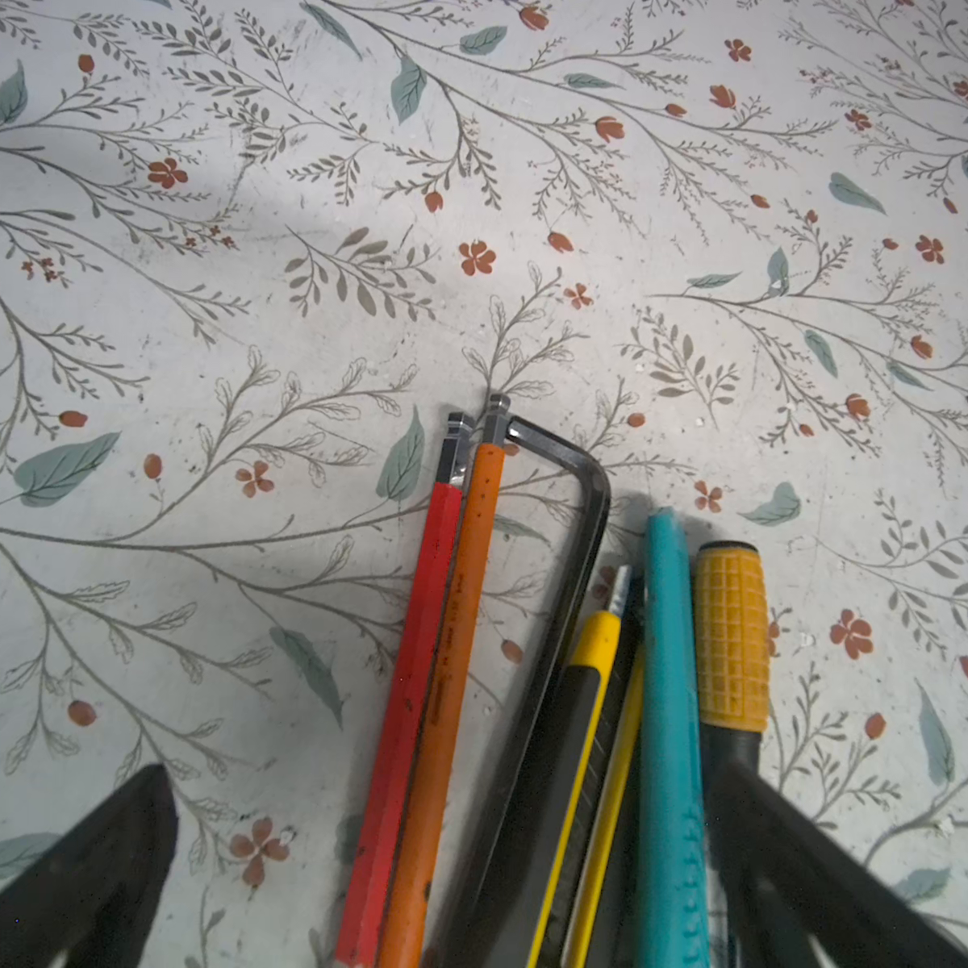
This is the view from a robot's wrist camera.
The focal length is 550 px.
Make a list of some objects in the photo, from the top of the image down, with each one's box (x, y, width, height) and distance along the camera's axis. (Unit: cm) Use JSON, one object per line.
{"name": "orange pencil", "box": [378, 394, 131, 574], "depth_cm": 17.9}
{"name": "red pencil", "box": [335, 412, 139, 556], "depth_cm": 14.3}
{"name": "teal marker", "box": [636, 508, 73, 460], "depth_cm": 14.1}
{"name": "yellow and black screwdriver", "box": [693, 540, 77, 428], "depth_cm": 17.7}
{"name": "yellow and black pen", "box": [449, 566, 182, 402], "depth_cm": 14.3}

